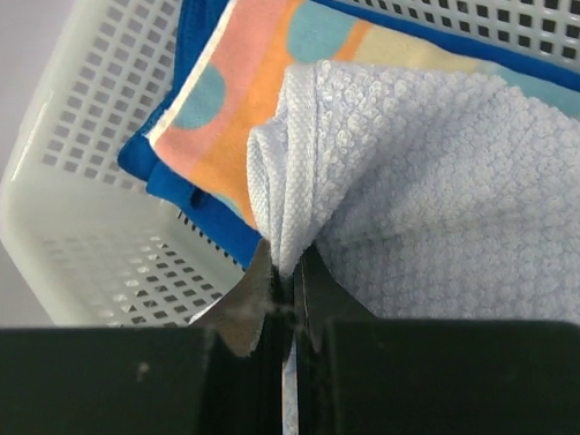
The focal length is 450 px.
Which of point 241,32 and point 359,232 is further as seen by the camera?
point 241,32

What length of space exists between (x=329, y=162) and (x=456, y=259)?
2.20 inches

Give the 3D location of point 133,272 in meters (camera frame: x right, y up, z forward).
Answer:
(-0.099, -0.035, 0.289)

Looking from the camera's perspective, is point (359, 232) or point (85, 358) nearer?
point (85, 358)

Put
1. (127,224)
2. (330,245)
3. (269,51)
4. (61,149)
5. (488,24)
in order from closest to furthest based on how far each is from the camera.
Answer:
(330,245), (488,24), (269,51), (61,149), (127,224)

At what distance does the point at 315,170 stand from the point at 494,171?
60mm

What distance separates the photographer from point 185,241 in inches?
13.03

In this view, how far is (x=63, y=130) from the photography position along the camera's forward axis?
0.296 m

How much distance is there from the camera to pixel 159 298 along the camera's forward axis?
276mm

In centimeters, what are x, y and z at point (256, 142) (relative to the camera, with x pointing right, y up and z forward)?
(-1.0, 2.3, 14.1)

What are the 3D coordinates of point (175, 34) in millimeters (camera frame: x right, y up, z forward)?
(-79, 127, 309)

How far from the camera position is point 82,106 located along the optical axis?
11.66 inches

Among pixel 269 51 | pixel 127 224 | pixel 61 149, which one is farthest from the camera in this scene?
pixel 127 224

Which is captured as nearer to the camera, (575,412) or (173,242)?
(575,412)

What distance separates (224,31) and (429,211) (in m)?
0.196

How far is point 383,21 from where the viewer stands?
0.840ft

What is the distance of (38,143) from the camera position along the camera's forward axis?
11.39 inches

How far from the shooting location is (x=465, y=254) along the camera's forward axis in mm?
147

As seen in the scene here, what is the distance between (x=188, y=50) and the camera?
309mm

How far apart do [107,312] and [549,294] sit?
0.709 feet

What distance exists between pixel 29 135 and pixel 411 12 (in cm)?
24.4

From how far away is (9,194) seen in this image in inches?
11.56

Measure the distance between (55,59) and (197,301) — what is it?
17.6 cm
